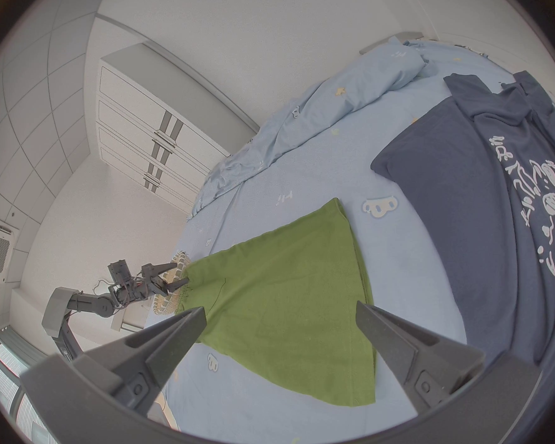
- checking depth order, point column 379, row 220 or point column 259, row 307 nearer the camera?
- Point column 379, row 220
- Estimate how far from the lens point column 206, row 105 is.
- 1.194 metres
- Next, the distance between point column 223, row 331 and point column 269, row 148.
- 0.571 metres
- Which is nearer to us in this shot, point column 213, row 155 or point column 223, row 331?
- Point column 223, row 331
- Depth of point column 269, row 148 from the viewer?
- 0.574 metres
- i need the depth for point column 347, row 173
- 0.289 metres
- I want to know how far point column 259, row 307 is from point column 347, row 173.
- 0.281 metres
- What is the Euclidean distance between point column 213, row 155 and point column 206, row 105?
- 0.478 metres
